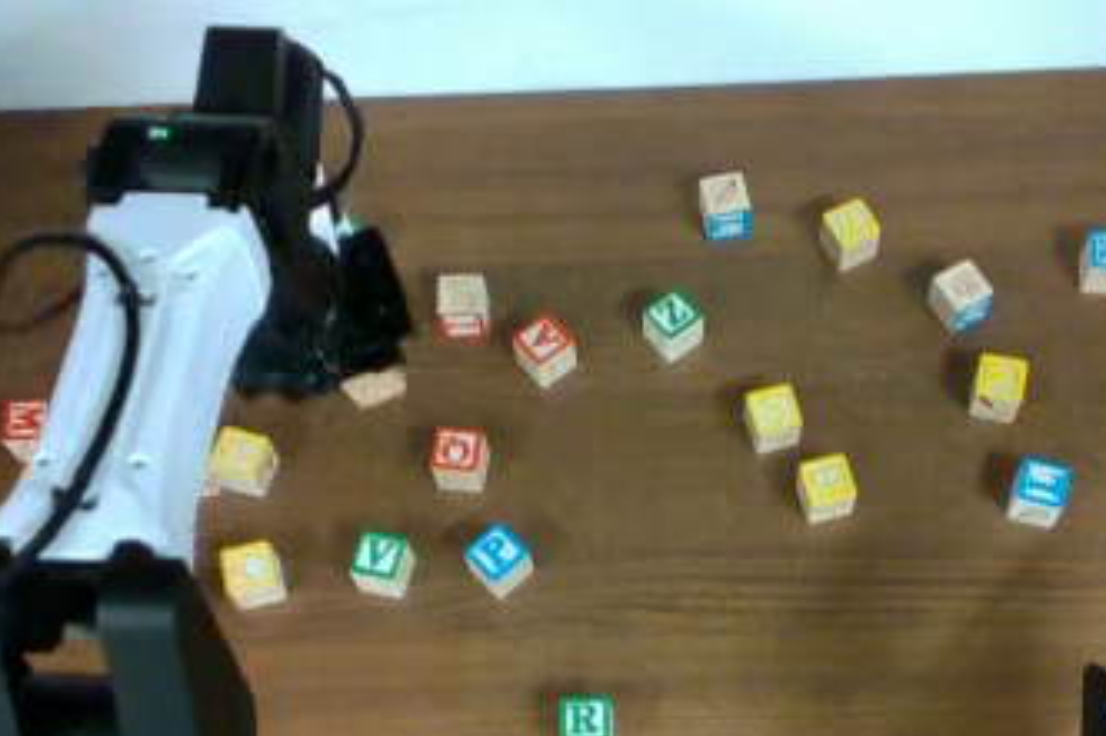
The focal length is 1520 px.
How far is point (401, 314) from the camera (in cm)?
81.0
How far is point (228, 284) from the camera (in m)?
0.614
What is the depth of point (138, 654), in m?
0.516
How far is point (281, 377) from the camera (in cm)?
81.0
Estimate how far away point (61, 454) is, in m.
0.548
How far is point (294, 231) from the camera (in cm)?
67.0
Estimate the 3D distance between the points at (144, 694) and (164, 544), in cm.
5.2
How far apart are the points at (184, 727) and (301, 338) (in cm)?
30.3
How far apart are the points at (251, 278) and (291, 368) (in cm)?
18.1
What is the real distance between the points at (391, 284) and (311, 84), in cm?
11.4
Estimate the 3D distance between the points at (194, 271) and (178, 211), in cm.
3.4
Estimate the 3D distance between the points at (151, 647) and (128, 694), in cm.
2.3
